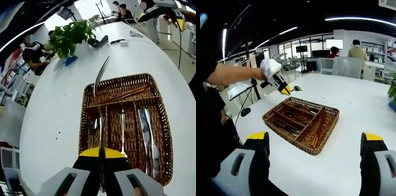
What is the depth value of pixel <368, 51>?
2.77 m

Now find how far pixel <346, 111> is from pixel <382, 76>.
2.29 m

Answer this for the image: pixel <373, 89> closer to the camera than pixel <346, 111>? (Y/N)
N

